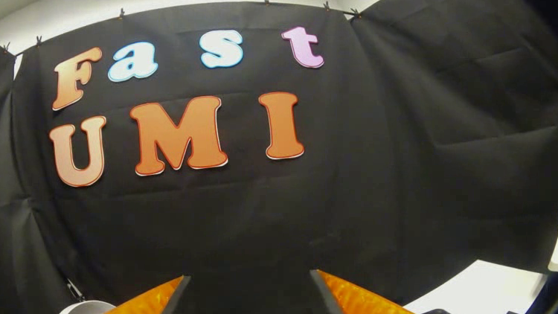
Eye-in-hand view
Along the camera's viewing axis, the spot at column 267, row 88 is 112.8cm out.
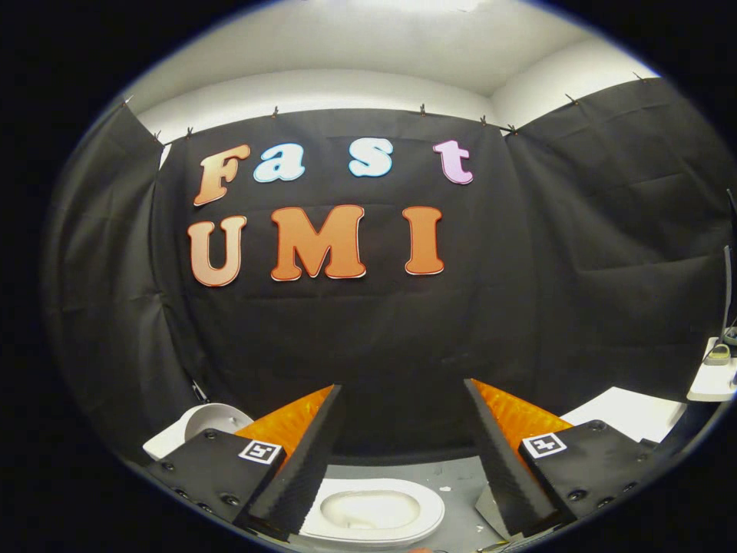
Along the camera's viewing axis, the black cloth wall at column 365, row 337 is 103.2cm out.
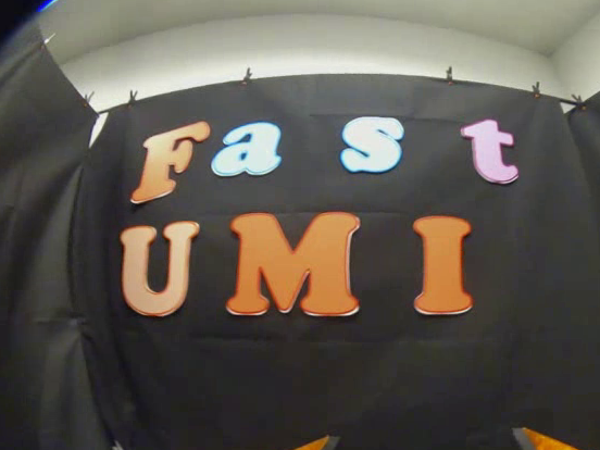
Along the camera's viewing axis, the spot at column 415, row 167 is 118.1cm out.
